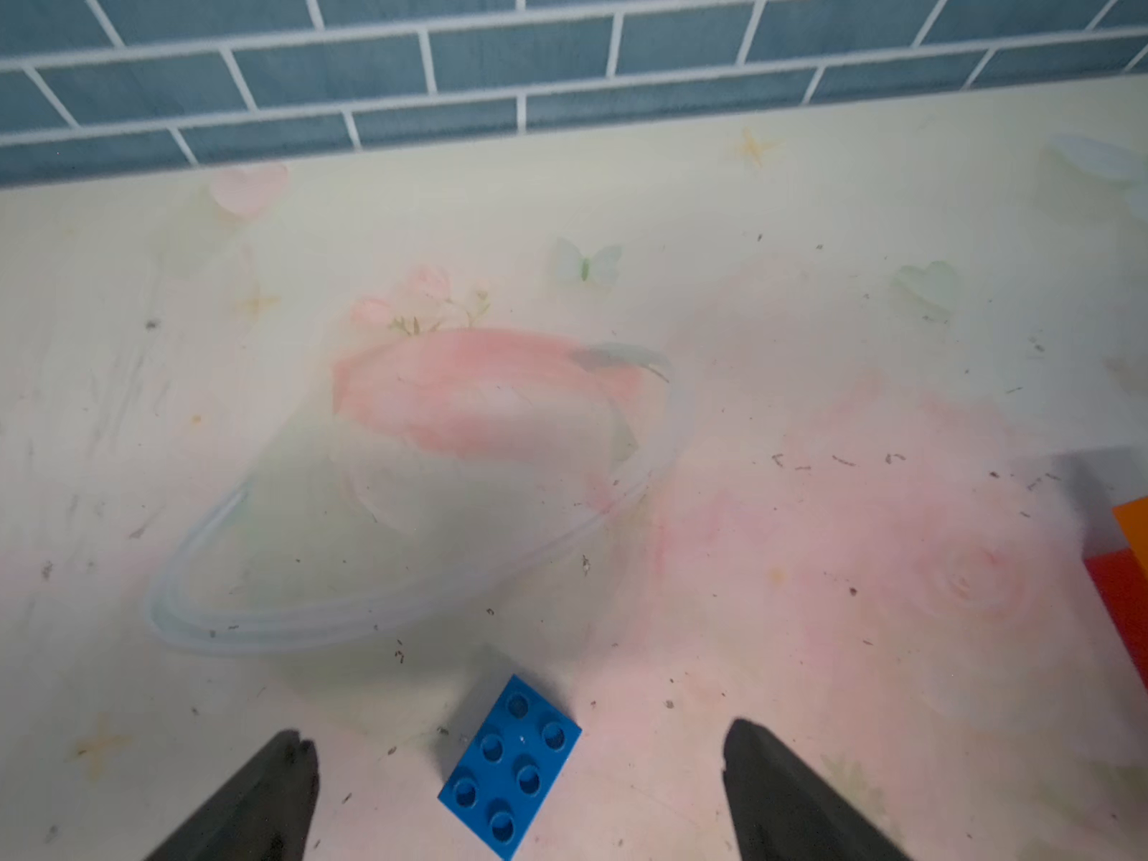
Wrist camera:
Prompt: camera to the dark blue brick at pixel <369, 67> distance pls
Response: 12.2 inches

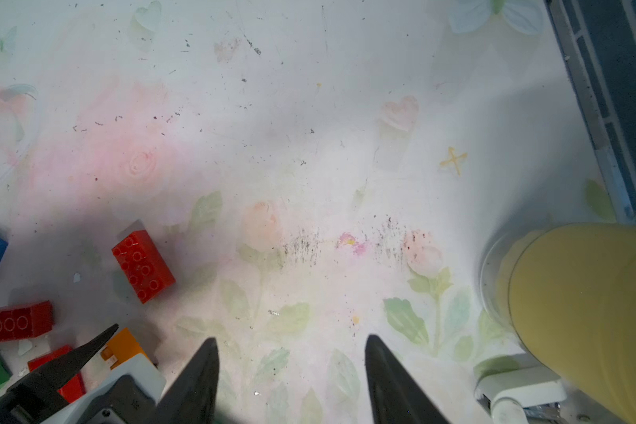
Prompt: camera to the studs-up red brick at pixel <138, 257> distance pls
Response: 10.8 inches

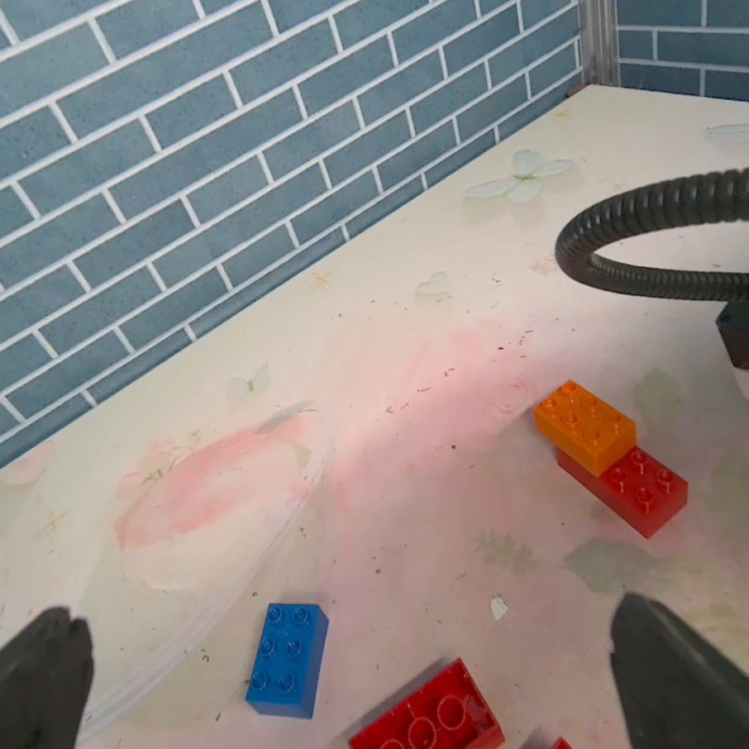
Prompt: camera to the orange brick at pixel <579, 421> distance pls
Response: 12.6 inches

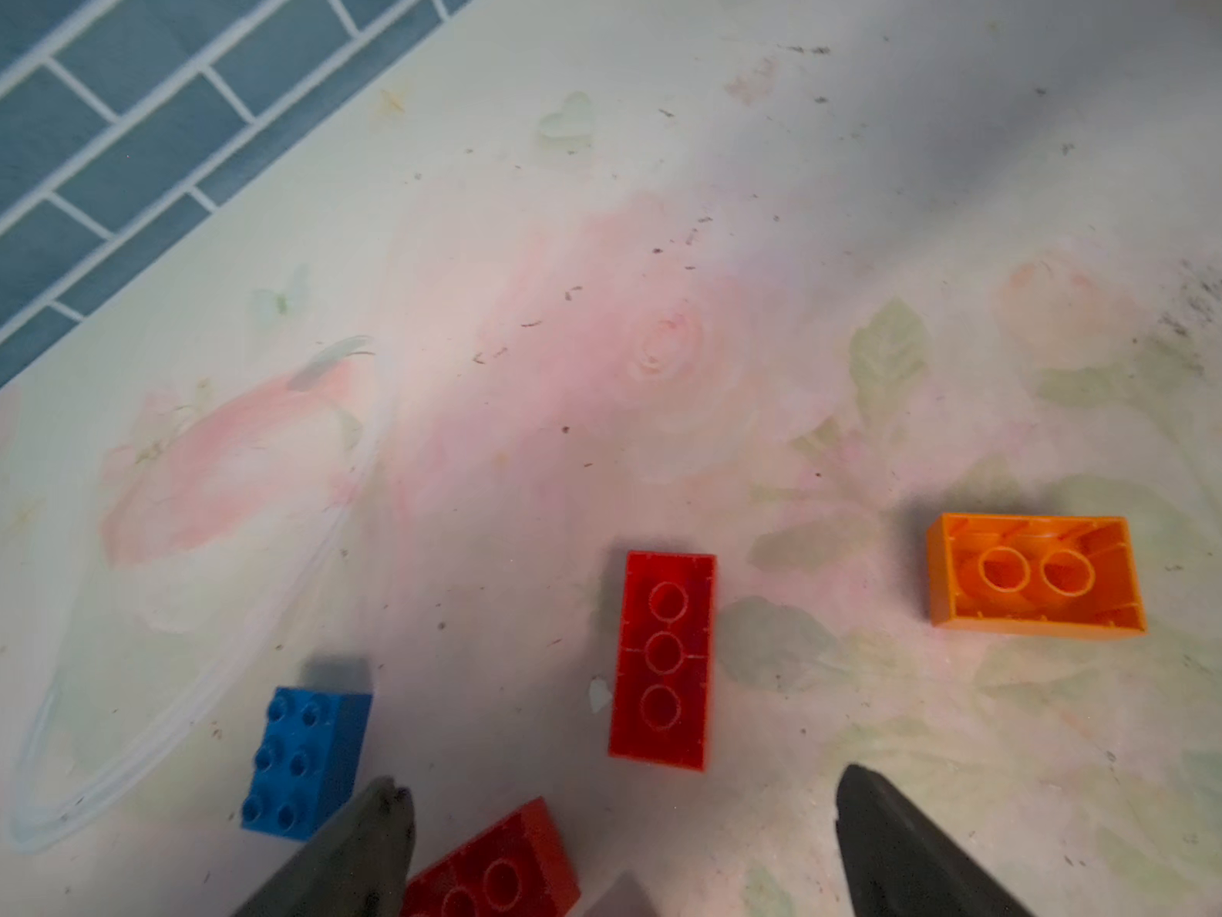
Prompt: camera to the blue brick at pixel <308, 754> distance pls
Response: 7.5 inches

